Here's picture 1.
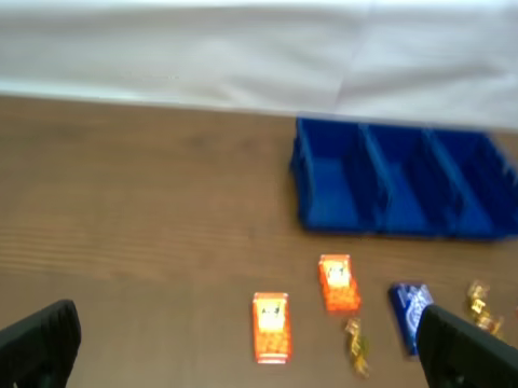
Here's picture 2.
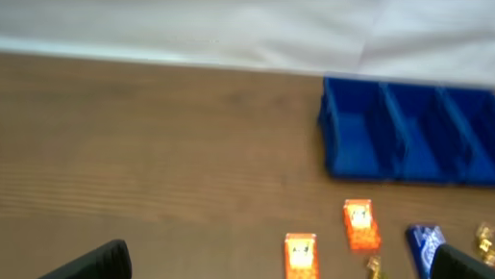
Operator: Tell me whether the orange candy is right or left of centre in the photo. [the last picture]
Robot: Right.
